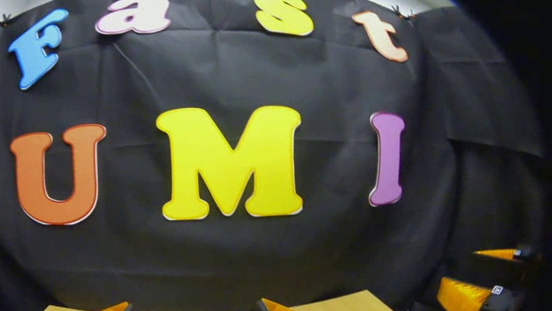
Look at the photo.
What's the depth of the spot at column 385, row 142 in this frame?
0.657 m.

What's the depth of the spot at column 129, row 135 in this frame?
0.471 m.

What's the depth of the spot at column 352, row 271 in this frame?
0.611 m.

